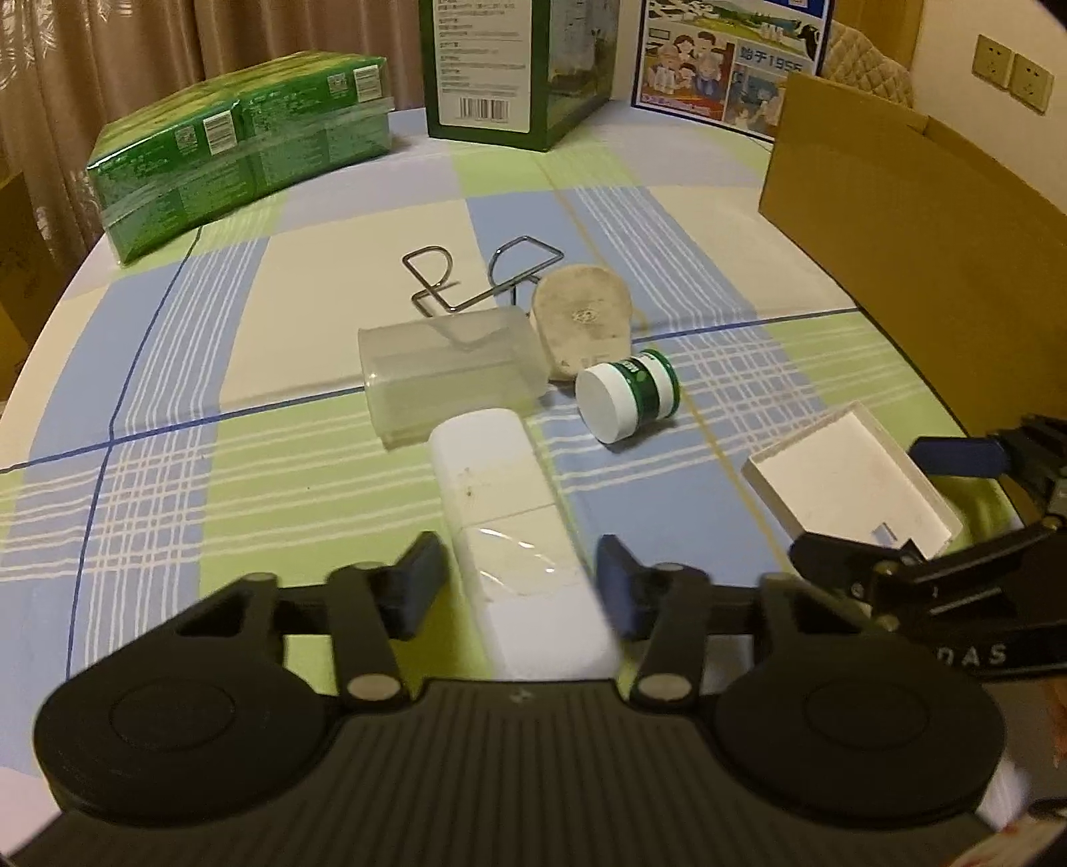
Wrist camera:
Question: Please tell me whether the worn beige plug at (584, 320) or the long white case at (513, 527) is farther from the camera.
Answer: Probably the worn beige plug.

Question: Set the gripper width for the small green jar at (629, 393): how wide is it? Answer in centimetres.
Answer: Roughly 2.8 centimetres.

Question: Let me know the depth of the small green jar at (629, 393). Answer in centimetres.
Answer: I'd estimate 18.6 centimetres.

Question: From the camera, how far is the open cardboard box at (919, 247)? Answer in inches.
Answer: The depth is 8.3 inches.

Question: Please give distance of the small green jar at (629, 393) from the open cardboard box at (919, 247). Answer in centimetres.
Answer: Approximately 21.8 centimetres.

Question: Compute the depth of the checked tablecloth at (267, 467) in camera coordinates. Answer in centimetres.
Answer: The camera is 19.2 centimetres from the checked tablecloth at (267, 467).

